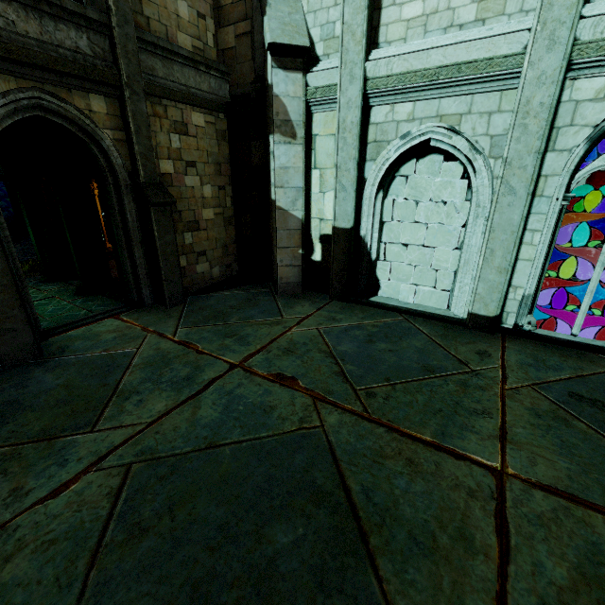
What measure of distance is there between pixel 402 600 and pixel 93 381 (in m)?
5.04

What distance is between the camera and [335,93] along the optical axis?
6824 mm

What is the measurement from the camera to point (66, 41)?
215 inches

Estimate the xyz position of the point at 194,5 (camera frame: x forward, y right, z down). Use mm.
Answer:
(7355, -2632, -7229)

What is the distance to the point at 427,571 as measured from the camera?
8.37 feet

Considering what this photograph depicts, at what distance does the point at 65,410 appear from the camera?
14.2 ft

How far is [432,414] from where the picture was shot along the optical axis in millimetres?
4281

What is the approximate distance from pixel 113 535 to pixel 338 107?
8.02 m

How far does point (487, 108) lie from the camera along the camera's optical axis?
18.7ft

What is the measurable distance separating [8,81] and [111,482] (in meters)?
6.45

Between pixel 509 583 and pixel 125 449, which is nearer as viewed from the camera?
pixel 509 583

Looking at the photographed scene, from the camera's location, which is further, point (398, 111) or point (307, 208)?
point (307, 208)

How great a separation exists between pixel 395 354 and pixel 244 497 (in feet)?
12.2

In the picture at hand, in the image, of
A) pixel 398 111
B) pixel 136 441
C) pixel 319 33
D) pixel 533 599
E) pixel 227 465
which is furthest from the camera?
pixel 319 33

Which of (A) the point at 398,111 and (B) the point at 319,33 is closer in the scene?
(A) the point at 398,111

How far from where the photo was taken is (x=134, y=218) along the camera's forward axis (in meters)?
7.17

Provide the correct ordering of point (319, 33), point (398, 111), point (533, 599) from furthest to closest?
point (319, 33) → point (398, 111) → point (533, 599)

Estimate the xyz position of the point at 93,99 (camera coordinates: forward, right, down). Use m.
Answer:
(5.98, -4.14, -4.01)

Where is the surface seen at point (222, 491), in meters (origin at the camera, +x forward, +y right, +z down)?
(3.21, -0.85, 2.00)

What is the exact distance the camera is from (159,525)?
289cm

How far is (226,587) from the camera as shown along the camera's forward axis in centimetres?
244

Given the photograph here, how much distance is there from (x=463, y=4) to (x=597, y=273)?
18.2 ft

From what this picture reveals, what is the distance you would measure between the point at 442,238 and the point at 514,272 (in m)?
1.64
